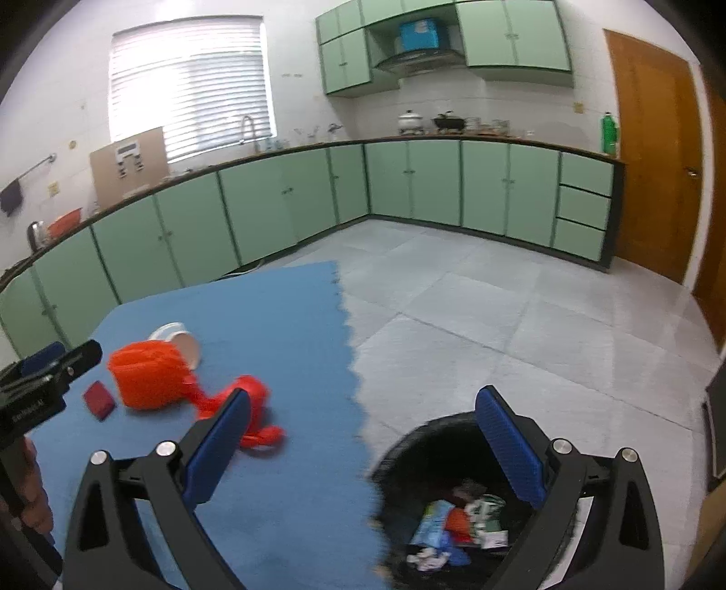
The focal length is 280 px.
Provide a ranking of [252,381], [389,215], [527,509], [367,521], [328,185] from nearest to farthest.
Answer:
[367,521], [252,381], [527,509], [328,185], [389,215]

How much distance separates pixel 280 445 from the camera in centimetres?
20.0

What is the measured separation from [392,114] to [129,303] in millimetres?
2907

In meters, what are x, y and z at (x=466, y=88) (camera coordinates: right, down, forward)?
(0.908, -1.958, 1.772)

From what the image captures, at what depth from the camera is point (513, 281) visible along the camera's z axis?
1377 mm

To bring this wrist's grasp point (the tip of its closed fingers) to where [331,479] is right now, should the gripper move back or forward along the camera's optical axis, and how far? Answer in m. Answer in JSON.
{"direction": "forward", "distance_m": 0.044}

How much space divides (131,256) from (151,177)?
1.774 feet

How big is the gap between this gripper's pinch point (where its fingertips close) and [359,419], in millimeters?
99

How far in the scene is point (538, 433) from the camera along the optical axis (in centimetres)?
7.1

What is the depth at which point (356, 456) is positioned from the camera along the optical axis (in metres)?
0.186

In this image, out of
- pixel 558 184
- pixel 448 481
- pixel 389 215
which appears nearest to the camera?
pixel 448 481

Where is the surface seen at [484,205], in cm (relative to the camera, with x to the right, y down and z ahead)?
(88.1, -76.2, 180.6)

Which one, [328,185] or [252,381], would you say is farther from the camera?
[328,185]

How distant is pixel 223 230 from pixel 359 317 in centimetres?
109.6

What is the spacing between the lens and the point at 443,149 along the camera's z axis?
1777 mm

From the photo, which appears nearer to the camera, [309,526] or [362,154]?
[309,526]

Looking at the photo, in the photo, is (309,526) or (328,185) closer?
(309,526)

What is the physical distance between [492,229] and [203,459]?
2.154 m

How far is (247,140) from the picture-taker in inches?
72.55

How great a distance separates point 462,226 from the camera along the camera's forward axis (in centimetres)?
202.5

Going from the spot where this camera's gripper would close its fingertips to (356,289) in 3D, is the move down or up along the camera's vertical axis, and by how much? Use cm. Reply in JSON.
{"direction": "up", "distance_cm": 14.1}

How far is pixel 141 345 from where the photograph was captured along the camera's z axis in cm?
22.0

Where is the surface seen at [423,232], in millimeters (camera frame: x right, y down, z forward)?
(476, -613, 2130)

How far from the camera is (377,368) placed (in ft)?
3.213

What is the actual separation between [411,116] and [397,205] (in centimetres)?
85.5

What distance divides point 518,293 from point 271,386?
4.456 ft

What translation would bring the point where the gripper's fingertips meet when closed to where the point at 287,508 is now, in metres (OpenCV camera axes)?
(-0.054, 0.103, 0.025)
